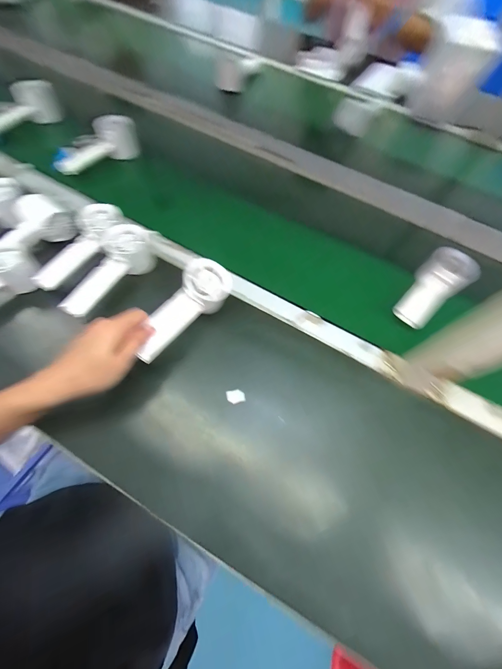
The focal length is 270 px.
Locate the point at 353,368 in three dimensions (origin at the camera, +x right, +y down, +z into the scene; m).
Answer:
(0.170, 0.057, 0.449)

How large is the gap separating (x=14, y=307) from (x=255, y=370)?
38.7cm

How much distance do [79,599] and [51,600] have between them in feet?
0.111

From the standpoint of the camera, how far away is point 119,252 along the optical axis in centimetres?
41.5

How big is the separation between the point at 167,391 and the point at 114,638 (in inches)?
12.44

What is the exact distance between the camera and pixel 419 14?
0.831m

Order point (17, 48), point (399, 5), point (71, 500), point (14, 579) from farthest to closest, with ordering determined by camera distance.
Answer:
point (399, 5)
point (17, 48)
point (71, 500)
point (14, 579)

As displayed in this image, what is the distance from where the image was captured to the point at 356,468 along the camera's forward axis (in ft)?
1.464

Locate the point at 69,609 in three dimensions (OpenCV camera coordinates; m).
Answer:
(-0.242, 0.367, 0.361)

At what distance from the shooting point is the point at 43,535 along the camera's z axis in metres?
0.400

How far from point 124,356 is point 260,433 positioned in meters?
0.280

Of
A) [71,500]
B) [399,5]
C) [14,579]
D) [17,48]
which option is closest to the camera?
[14,579]

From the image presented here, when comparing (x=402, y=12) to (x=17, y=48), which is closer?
(x=17, y=48)

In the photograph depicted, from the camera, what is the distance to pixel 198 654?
0.937m

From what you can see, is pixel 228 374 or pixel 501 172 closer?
pixel 228 374

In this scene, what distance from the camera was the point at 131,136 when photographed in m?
0.549

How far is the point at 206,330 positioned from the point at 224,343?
0.037 meters

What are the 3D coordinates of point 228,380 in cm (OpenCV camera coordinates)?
(-3.8, 7.9, 46.1)

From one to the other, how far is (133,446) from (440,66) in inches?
44.52

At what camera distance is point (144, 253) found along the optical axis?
41.5 centimetres

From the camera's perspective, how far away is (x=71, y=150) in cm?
52.7

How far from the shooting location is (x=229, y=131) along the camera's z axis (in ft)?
2.203

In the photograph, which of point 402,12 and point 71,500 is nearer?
point 71,500
